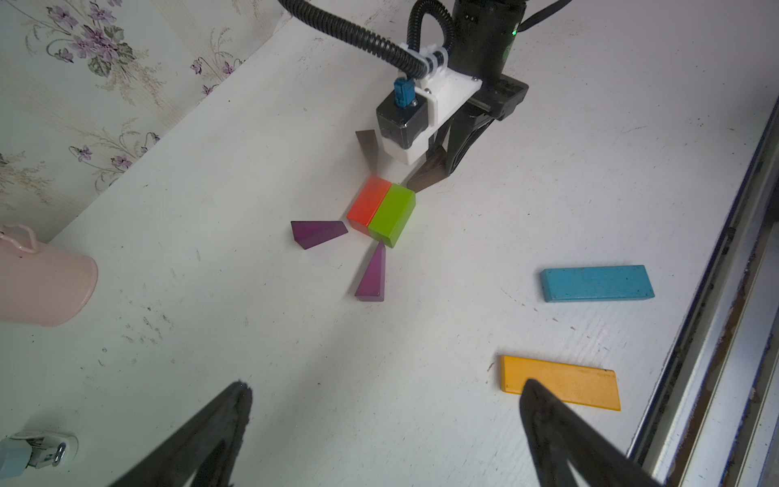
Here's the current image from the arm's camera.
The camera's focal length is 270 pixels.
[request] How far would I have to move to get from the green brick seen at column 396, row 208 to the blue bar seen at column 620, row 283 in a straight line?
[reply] About 9.0 in.
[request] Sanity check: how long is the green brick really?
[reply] Approximately 2.5 in.
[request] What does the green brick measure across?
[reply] 1.3 in
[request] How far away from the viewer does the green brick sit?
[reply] About 12.1 in from the camera.
